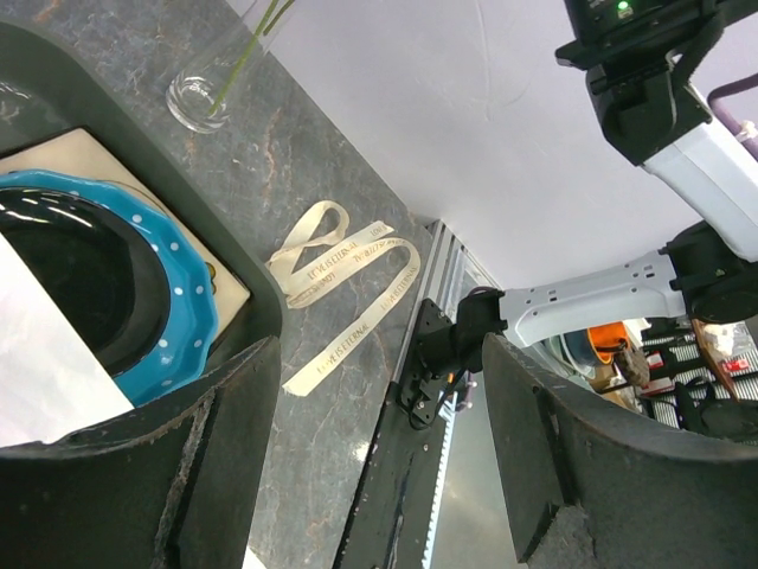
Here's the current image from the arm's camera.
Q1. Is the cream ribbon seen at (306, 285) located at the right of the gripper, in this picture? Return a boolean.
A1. False

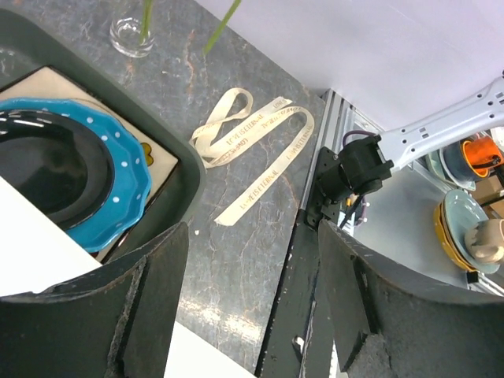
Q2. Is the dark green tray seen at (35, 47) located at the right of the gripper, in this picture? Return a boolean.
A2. False

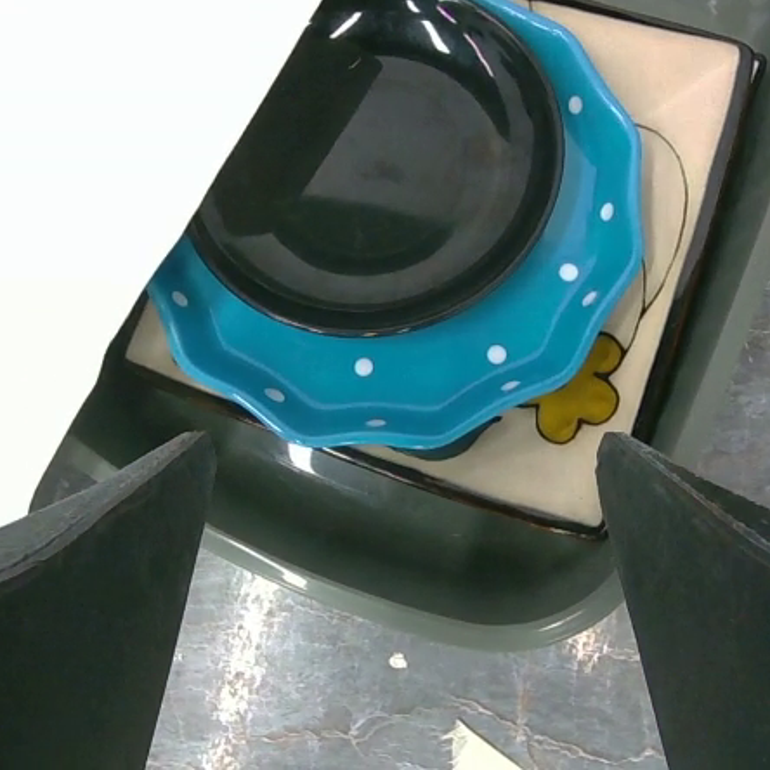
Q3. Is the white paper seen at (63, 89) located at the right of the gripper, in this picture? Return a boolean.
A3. False

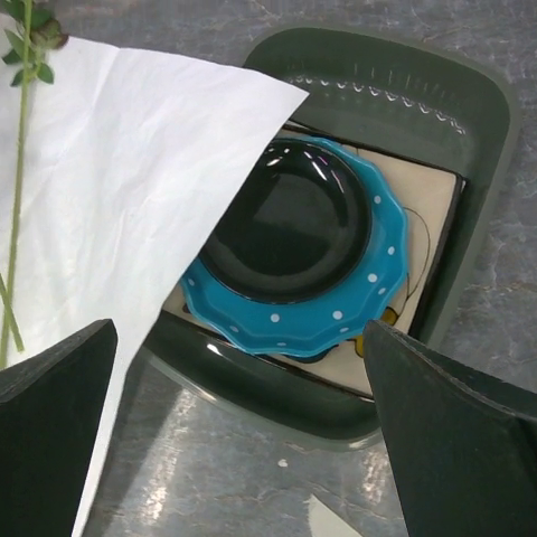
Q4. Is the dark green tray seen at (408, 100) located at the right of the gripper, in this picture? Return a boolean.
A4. True

